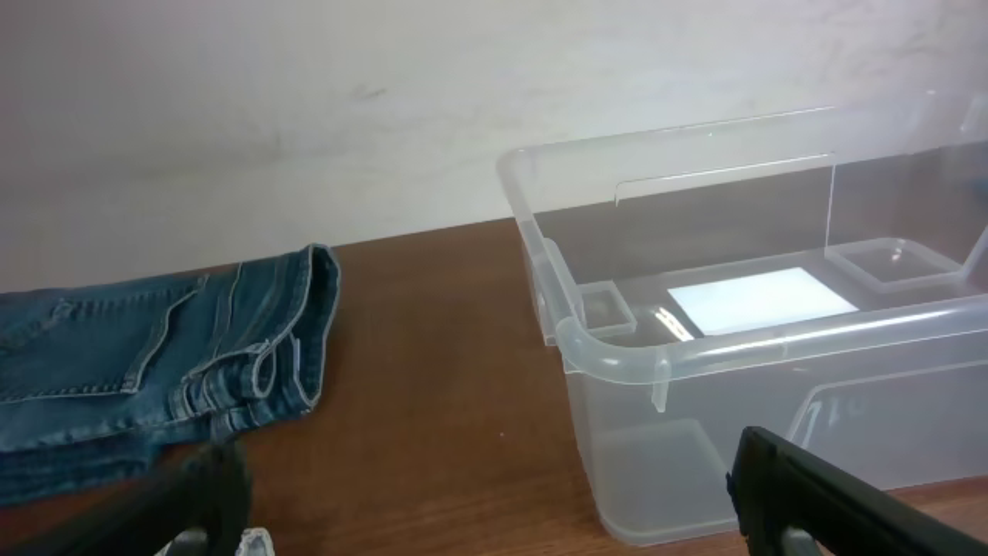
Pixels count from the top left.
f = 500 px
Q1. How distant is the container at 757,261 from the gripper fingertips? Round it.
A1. About 44 cm.

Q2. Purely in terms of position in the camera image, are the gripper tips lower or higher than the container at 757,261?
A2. Lower.

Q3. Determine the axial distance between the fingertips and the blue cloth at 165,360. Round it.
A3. About 23 cm.

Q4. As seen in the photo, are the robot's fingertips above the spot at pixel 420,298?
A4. No.

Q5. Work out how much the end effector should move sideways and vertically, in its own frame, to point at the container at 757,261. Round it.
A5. 24 cm right and 12 cm down.

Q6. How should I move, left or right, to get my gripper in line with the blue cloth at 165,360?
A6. Left.

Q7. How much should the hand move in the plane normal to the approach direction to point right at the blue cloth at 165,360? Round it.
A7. 24 cm left and 14 cm down.

